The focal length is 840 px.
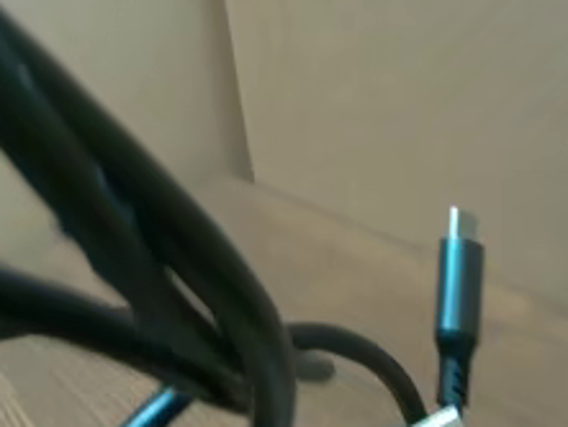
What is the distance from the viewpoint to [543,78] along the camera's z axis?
605mm

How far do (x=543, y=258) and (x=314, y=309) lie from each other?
19.1 centimetres

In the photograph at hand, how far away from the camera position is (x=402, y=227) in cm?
80.4

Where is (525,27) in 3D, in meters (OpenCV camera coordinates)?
(0.169, -0.130, 0.604)

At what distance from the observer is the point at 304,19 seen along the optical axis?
827mm

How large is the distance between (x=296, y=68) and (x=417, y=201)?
201mm

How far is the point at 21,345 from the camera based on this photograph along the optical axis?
2.443 ft

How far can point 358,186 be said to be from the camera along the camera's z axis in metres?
0.842

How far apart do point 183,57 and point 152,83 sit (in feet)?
0.157

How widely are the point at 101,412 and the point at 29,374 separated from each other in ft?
0.352

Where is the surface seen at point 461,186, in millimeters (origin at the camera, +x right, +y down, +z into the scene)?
(149, -22, 715)

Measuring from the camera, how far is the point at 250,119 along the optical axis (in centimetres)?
98.2

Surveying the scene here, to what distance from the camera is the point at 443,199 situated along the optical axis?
0.740 metres

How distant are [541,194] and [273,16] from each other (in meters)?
0.362

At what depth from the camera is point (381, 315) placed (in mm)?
688

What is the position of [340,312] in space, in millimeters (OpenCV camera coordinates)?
(47, 84, 703)

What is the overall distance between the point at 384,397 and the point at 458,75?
263 millimetres

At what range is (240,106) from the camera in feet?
3.467
